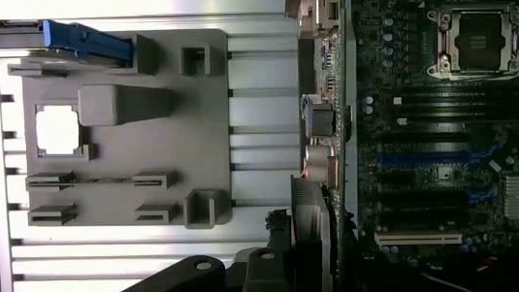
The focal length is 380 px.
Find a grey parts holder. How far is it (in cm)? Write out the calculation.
Location: (170, 113)
Endpoints: (26, 132), (228, 127)
Apparent size = sqrt((228 - 26)**2 + (132 - 127)**2) = 202 px
Physical size ~ 21.6 cm
Depth = focal length * physical size / apparent size = 380 * 21.6 / 202 = 40.6 cm
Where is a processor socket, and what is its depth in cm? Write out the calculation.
Location: (478, 35)
Endpoints: (477, 4), (477, 80)
Apparent size = 80 - 4 = 76 px
Physical size ~ 7.5 cm
Depth = focal length * physical size / apparent size = 380 * 7.5 / 76 = 37.5 cm
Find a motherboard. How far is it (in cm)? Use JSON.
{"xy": [478, 117], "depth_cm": 38.5}
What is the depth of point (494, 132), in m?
0.387
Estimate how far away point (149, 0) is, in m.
0.402
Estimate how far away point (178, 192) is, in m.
0.409
